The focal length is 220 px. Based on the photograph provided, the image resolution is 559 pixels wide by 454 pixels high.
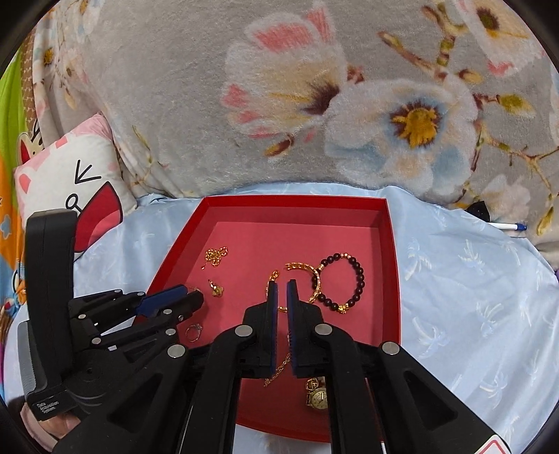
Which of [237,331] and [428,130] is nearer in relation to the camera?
[237,331]

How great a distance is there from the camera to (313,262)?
244 mm

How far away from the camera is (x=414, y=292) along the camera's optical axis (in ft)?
0.64

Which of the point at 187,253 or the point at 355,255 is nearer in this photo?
the point at 355,255

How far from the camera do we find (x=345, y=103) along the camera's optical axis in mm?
219

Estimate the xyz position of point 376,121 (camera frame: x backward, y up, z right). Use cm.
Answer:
(-22.2, 14.1, 11.8)

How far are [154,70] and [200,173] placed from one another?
220 mm

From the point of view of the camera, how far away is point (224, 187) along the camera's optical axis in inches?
15.87

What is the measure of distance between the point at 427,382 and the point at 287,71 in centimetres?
29.2

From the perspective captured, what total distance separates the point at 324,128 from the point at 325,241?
149 millimetres

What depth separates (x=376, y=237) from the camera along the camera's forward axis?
0.817 ft

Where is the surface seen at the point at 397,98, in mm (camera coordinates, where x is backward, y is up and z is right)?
(-187, 158, 135)

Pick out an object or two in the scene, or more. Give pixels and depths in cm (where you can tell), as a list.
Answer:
- pendant [217, 290]: 23.8 cm
- bead chain [214, 255]
- thin gold chain [279, 370]
- bead bracelet [350, 283]
- silver ring [194, 331]
- bangle [307, 276]

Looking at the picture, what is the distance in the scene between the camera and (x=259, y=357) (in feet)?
0.22

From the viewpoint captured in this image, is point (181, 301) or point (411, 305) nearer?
point (181, 301)

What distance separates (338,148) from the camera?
10.91 inches

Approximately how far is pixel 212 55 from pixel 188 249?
0.26 metres

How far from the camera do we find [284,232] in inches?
11.12
